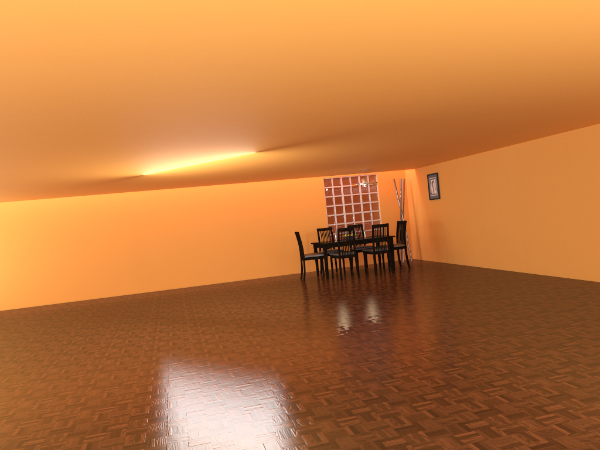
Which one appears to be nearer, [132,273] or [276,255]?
[132,273]

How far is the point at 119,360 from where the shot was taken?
4344mm

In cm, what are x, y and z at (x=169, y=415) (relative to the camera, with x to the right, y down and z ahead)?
(-74, 108, 293)

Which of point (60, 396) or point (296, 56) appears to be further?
point (60, 396)

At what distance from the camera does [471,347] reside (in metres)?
3.70

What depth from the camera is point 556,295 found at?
17.2 ft

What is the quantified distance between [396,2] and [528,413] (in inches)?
77.7

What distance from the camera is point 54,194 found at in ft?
25.0

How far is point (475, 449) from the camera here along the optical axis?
7.18ft

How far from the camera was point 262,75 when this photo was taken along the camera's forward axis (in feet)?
7.92

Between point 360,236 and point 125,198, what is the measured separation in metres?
4.16

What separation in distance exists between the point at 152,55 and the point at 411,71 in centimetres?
129

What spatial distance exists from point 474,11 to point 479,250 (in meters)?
6.54

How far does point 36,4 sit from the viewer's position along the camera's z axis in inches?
57.7

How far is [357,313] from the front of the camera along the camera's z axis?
5.30 metres

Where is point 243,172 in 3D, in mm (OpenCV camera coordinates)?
(-768, -712, 7056)

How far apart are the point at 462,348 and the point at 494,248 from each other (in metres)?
4.25

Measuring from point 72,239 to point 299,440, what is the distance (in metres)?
7.34

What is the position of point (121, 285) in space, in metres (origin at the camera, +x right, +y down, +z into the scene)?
(-3.04, 1.03, 8.86)

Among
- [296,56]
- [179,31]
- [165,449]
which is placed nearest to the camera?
[179,31]

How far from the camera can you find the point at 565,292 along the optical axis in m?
5.34

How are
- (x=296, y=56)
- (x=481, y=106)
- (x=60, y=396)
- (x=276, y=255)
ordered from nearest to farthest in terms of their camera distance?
(x=296, y=56)
(x=60, y=396)
(x=481, y=106)
(x=276, y=255)

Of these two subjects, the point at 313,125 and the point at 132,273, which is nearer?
the point at 313,125
